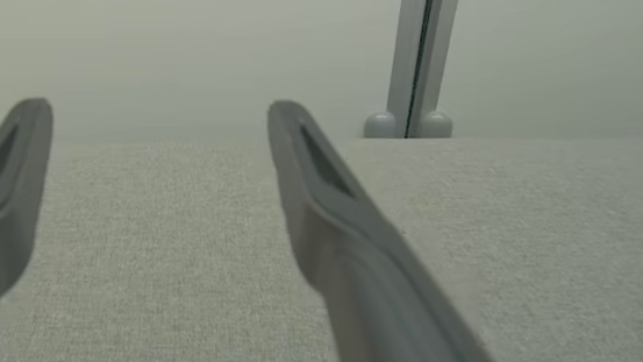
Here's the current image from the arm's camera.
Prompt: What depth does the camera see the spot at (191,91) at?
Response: 0.718 m

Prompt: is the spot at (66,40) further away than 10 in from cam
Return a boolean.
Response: true

